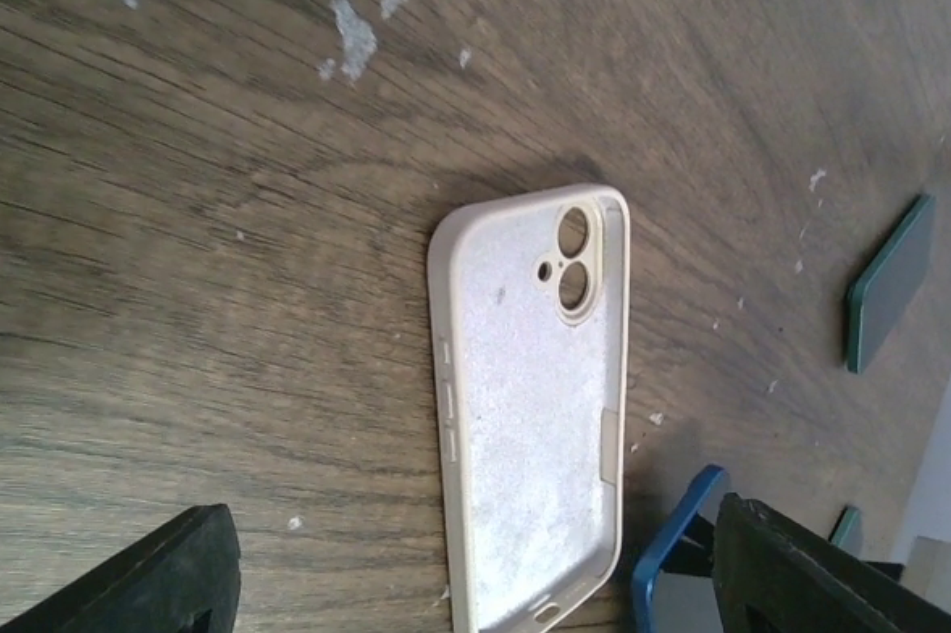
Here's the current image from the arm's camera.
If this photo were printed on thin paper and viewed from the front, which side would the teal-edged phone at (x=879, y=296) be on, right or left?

right

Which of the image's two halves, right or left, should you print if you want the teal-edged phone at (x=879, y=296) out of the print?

left

